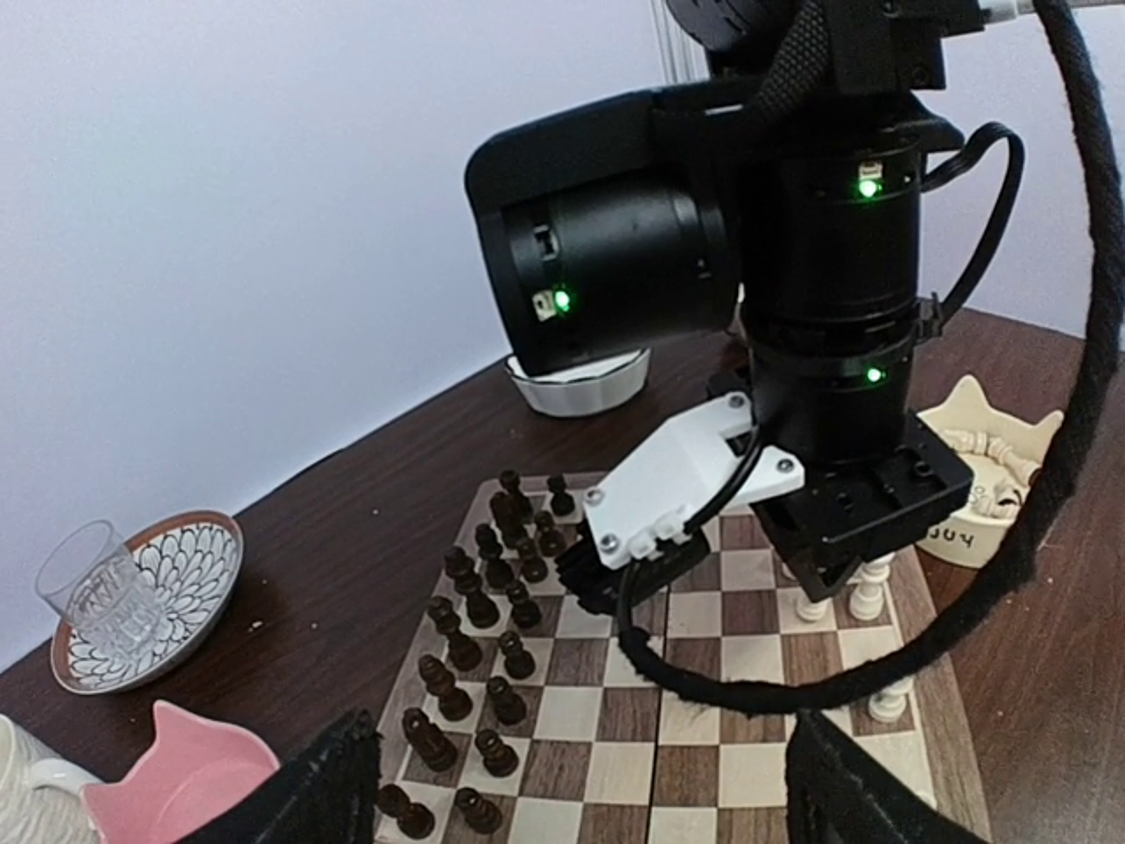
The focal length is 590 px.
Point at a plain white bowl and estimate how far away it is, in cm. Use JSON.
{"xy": [595, 387], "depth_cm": 50.9}
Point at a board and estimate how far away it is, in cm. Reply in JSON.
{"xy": [626, 763], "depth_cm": 23.3}
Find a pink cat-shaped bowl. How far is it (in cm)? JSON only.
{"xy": [201, 765], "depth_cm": 26.4}
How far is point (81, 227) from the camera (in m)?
0.37
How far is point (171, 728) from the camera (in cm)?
25.2
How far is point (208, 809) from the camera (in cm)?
24.5
